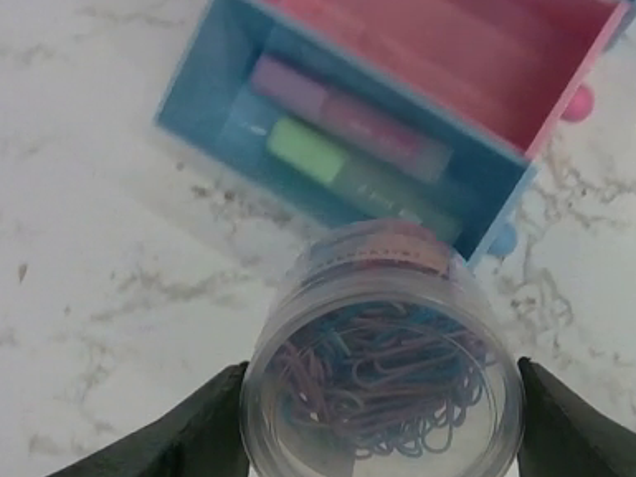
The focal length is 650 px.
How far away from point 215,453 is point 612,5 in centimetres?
24.7

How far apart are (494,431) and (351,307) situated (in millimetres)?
41

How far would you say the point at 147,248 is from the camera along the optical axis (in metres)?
0.406

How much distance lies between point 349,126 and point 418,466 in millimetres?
238

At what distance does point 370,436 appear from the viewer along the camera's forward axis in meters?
0.141

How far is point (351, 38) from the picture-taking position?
14.35 inches

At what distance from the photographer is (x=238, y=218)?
390 mm

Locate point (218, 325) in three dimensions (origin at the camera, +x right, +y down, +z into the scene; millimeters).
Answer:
(-59, 53, 396)

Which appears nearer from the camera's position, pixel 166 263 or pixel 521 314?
pixel 521 314

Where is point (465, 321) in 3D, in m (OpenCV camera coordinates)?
(0.031, 0.017, 0.133)

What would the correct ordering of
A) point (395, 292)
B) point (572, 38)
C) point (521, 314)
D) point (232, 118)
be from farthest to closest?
point (232, 118)
point (521, 314)
point (572, 38)
point (395, 292)

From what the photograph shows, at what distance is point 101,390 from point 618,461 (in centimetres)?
38.5

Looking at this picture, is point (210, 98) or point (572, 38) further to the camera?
point (210, 98)

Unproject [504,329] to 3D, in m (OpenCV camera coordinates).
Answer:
(0.104, 0.051, 0.351)

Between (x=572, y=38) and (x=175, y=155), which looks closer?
(x=572, y=38)

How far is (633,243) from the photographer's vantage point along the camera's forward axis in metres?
0.332

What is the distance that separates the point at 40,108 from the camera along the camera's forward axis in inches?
16.59

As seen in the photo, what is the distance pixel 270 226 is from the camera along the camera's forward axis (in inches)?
15.17

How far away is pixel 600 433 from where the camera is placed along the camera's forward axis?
9.4 cm

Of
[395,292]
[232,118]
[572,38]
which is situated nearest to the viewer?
[395,292]

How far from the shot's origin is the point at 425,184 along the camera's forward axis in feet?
1.132

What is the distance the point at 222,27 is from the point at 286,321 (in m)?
0.229
